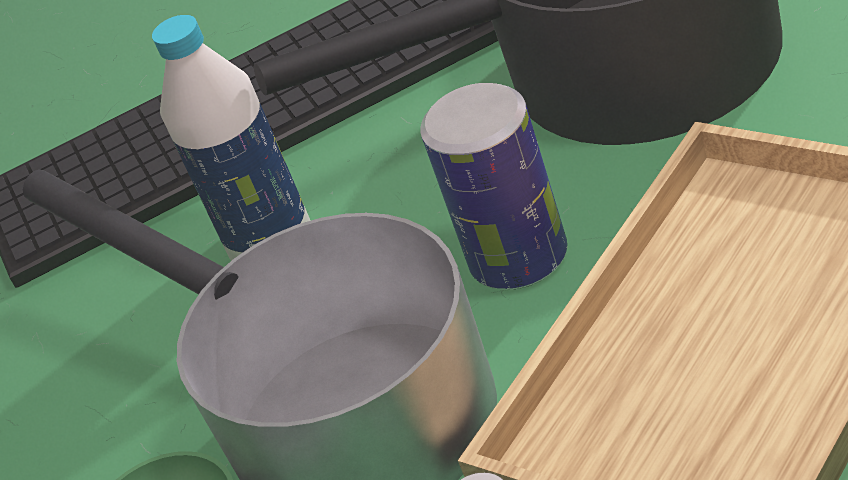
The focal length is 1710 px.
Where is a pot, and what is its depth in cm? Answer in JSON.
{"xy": [318, 343], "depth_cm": 109.5}
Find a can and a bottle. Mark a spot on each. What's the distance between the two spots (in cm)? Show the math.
Can: pixel (495, 185), depth ≈ 102.7 cm
Bottle: pixel (224, 140), depth ≈ 110.5 cm
Difference in the image plane ≈ 17.5 cm
Depth difference = 110.5 - 102.7 = 7.8 cm
Distance = √(difference in the image plane² + depth difference²) = √(17.5² + 7.8²) = 19.2 cm
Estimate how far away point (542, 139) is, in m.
1.194
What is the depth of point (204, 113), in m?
1.093
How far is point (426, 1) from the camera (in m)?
1.335
